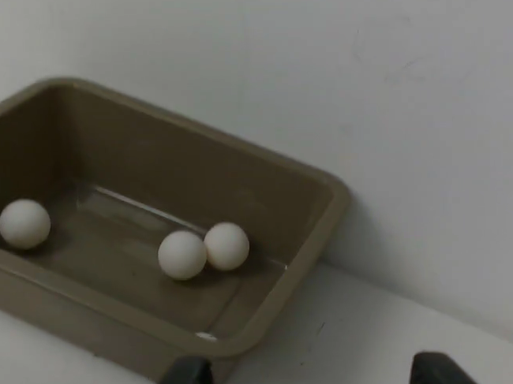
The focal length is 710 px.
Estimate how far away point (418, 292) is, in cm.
65.5
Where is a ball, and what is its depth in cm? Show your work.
Location: (24, 220)
Edges: (6, 206), (42, 242)
Span in the image = sqrt((42 - 6)^2 + (242 - 206)^2) = 51 px
Actual span: about 4.1 cm
Depth = focal length * actual span / span in the image = 710 * 4.1 / 51 = 57.1 cm
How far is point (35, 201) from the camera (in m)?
0.666
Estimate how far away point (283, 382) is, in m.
0.556
